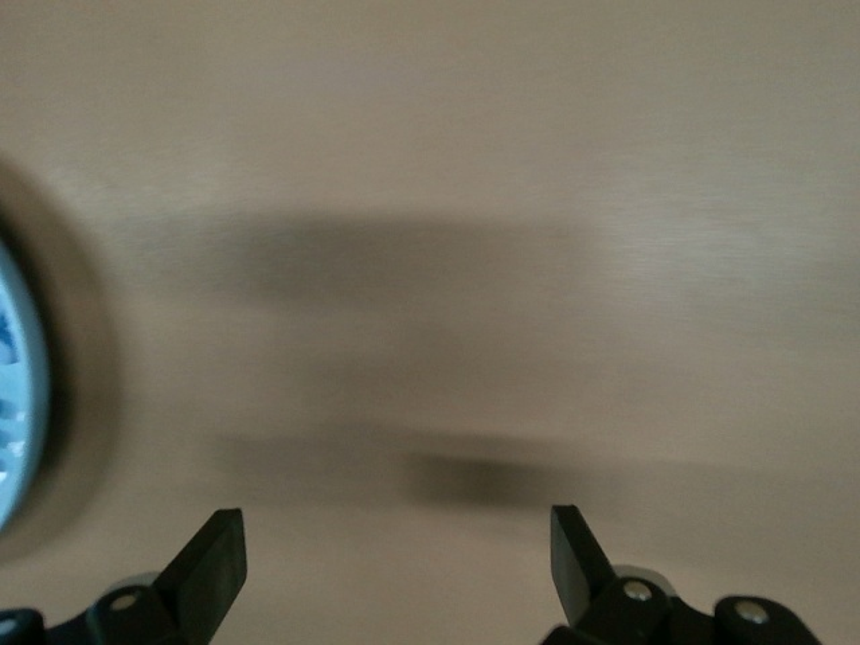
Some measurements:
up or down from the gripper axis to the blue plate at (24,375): Up.
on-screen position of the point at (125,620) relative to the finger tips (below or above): Below.
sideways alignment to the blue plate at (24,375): Left 14.3 cm.
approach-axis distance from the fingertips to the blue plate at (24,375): 3.7 cm.
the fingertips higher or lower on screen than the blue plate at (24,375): Lower.
